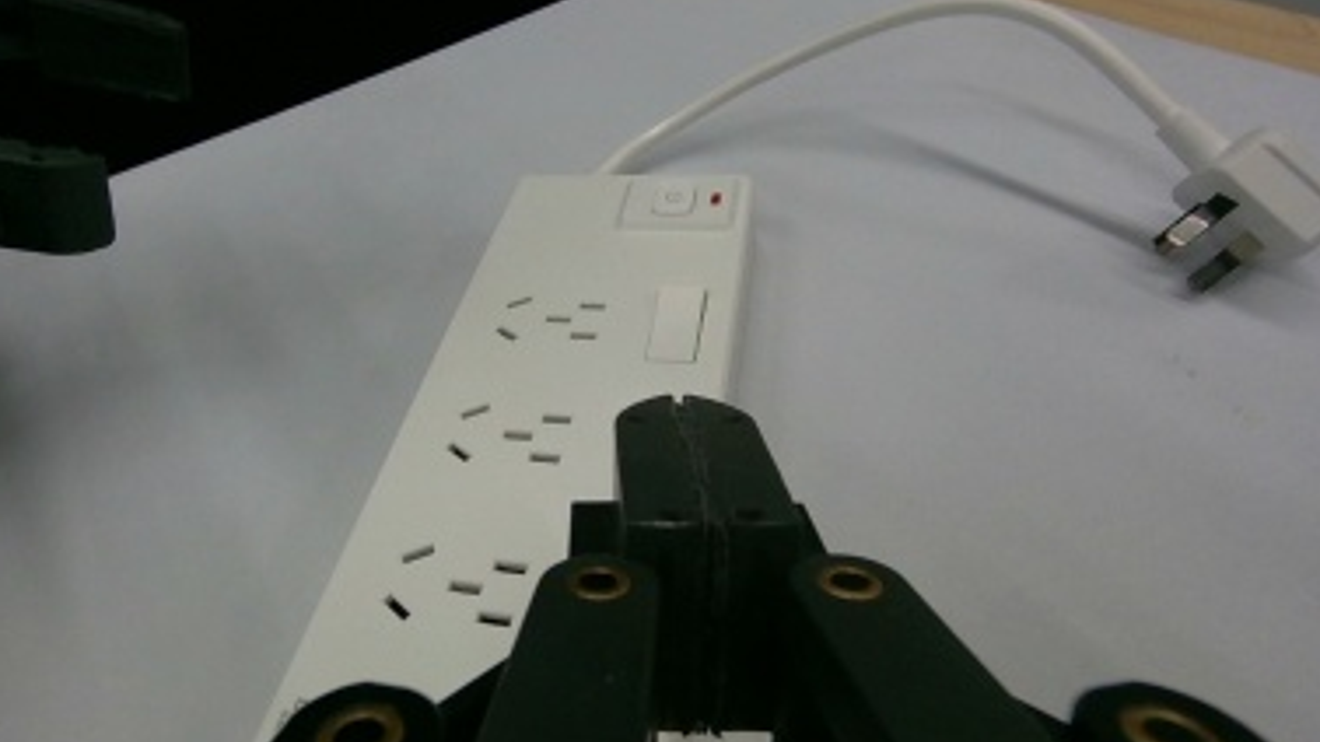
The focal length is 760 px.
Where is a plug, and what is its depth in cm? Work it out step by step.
Location: (1269, 204)
Opposite edges: (1223, 144), (1271, 260)
Size in pixels = √((1271 - 1223)² + (260 - 144)²) = 126 px
Physical size ≈ 3.6 cm
Distance from the camera = focal length · physical size / size in pixels = 760 · 3.6 / 126 = 21.7 cm
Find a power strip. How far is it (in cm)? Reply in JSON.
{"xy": [600, 313], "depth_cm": 22.2}
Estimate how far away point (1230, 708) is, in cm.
15.4
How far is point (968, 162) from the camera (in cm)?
28.6
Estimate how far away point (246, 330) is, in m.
0.279
